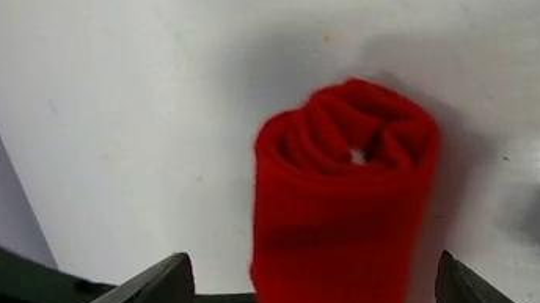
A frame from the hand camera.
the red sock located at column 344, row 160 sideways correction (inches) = right: 0.3
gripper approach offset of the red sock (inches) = 0.9
